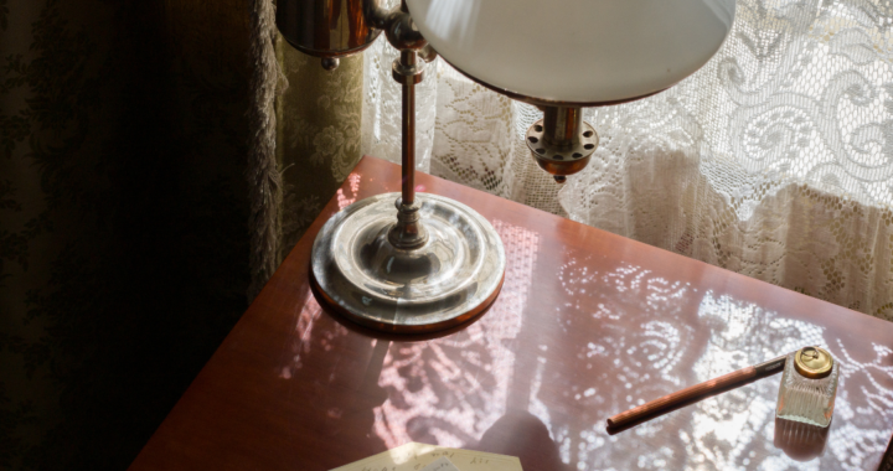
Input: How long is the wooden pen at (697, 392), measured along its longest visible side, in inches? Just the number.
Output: 6.3
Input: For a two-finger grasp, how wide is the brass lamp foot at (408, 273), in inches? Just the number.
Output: 6.9
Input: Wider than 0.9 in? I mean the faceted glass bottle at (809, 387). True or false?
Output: true
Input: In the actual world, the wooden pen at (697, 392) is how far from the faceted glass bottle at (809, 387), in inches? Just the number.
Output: 3.5
